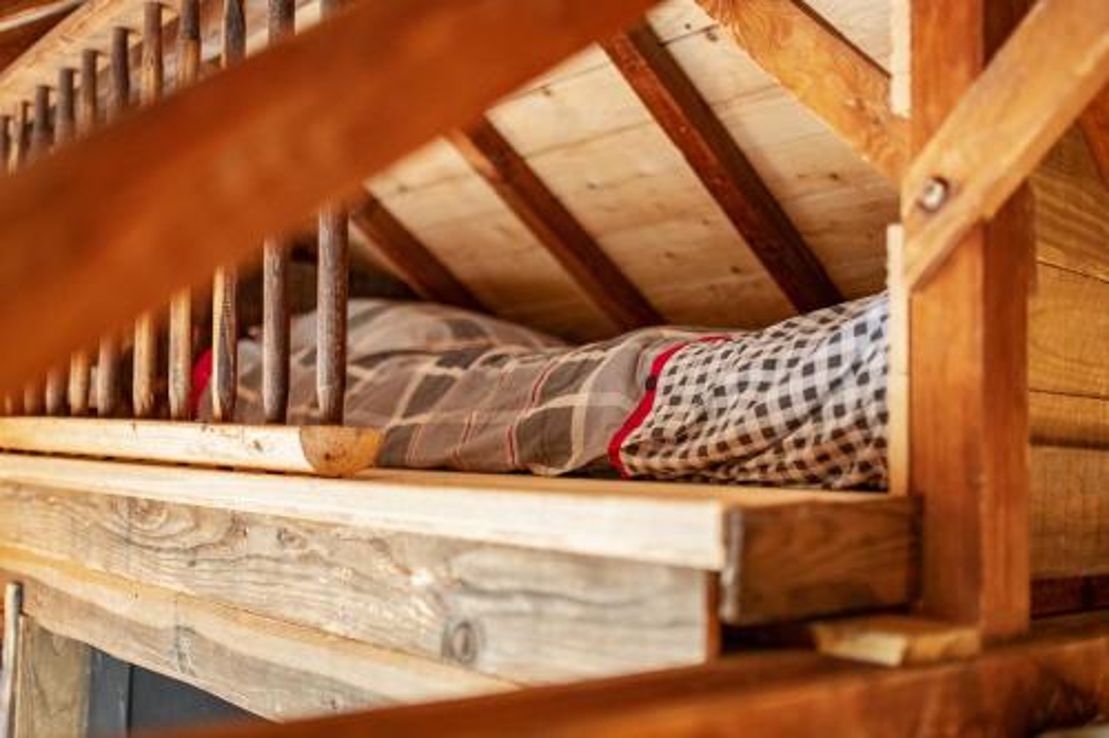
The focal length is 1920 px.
Compare the depth of the plaid blanket at (x=608, y=397) and the wood plank at (x=721, y=167); which is closer to the camera? Tell me briefly. Closer: the plaid blanket
Looking at this photo, what's the depth of the wooden baluster at (x=114, y=344), in feet? Tell me briefly. I'd estimate 14 feet.
The wood plank at (x=721, y=167) is how far from the plaid blanket at (x=608, y=397), in feet? Tell me briefly. Best guess: 3 feet.
dist pixel (x=1074, y=25) to the wooden baluster at (x=114, y=344), in feet? Tell me briefly. 7 feet
Where along the depth axis is pixel (x=604, y=154), counting from the camera, in feet? Tell me briefly. Pixel (x=604, y=154) sits about 16 feet away.
